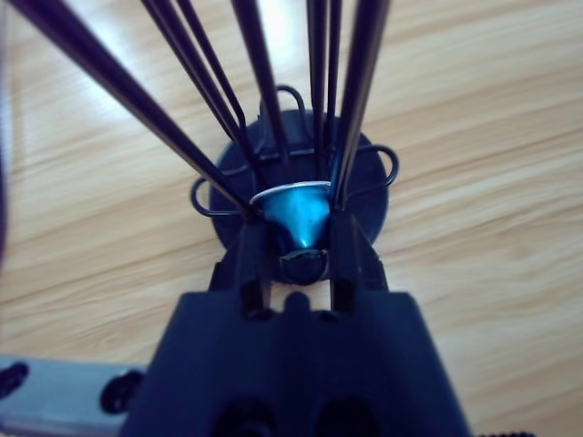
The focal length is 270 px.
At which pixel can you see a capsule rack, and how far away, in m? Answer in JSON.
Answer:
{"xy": [301, 174], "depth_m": 0.165}

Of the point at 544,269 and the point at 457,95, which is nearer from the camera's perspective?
the point at 544,269

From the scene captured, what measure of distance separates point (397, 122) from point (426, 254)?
0.288 feet

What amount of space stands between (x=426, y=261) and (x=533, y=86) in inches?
5.55

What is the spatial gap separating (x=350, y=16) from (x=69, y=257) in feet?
0.836

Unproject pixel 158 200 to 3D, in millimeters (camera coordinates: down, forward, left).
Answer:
(-20, 179, 93)

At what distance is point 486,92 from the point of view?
6.99 inches

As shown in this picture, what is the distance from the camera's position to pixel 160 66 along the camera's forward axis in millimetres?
195

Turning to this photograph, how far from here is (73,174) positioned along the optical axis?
0.186 metres

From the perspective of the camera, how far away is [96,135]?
0.623ft

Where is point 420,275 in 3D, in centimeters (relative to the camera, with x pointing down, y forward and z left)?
(2.7, 16.2, -7.3)

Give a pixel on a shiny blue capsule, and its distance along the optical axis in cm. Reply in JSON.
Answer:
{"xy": [296, 214], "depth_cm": 10.0}

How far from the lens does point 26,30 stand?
8.29 inches

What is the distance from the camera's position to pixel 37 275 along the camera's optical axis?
0.176 meters

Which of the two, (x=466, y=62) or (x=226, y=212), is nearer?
(x=226, y=212)

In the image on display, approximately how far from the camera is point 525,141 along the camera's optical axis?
0.171 meters

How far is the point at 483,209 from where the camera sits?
0.544 ft

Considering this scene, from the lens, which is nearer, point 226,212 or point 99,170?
point 226,212

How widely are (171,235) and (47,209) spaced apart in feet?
0.303
